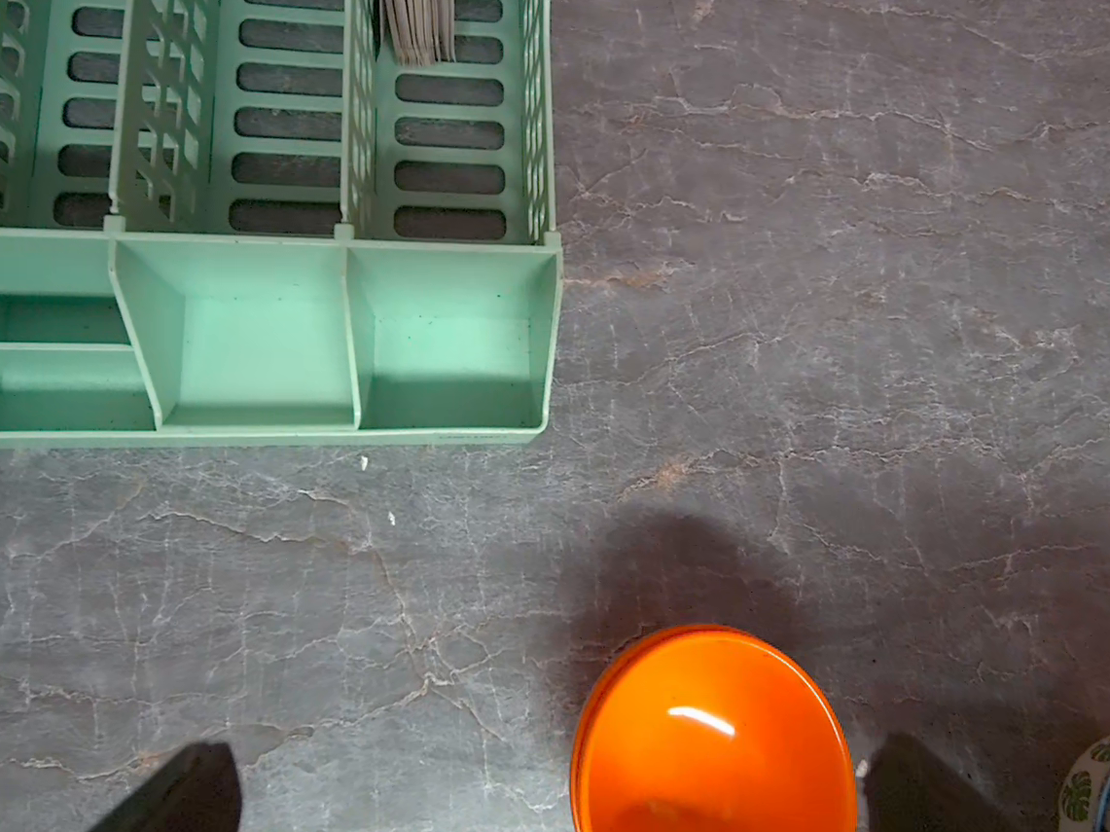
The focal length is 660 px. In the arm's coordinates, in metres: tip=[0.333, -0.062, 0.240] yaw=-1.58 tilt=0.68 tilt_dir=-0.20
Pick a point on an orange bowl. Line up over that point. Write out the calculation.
Orange bowl: at (714, 806)
Spot straight below the gripper: (479, 606)
Gap right in the picture ≈ 0.105 m
Gap up in the picture ≈ -0.081 m
Picture right, in the arm's axes = (cos(yaw), sin(yaw)) = (cos(-1.58), sin(-1.58)) = (-0.009, -1.000)
Picture up, in the arm's axes = (-sin(yaw), cos(yaw)) = (1.000, -0.009)
Move = gap right · picture right + gap up · picture up = 0.105 · (-0.009, -1.000) + (-0.081) · (1.000, -0.009) = (-0.082, -0.104) m
New position = tip + move = (0.333, -0.062) + (-0.082, -0.104) = (0.251, -0.166) m
Distance to move = √((-0.082)² + (-0.104)²) = 0.132 m
Lined up to begin with (within 0.02 m)? 0.132 ≥ 0.02, so no
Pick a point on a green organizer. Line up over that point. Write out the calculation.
Green organizer: at (169, 238)
Spot straight below the gripper: (479, 606)
Gap right in the picture ≈ -0.118 m
Gap up in the picture ≈ 0.130 m
Picture right, in the arm's axes = (cos(yaw), sin(yaw)) = (cos(-1.58), sin(-1.58)) = (-0.009, -1.000)
Picture up, in the arm's axes = (-sin(yaw), cos(yaw)) = (1.000, -0.009)
Move = gap right · picture right + gap up · picture up = -0.118 · (-0.009, -1.000) + 0.130 · (1.000, -0.009) = (0.131, 0.117) m
New position = tip + move = (0.333, -0.062) + (0.131, 0.117) = (0.464, 0.055) m
Distance to move = √(0.131² + 0.117²) = 0.176 m
Lined up to begin with (within 0.02 m)? 0.176 ≥ 0.02, so no
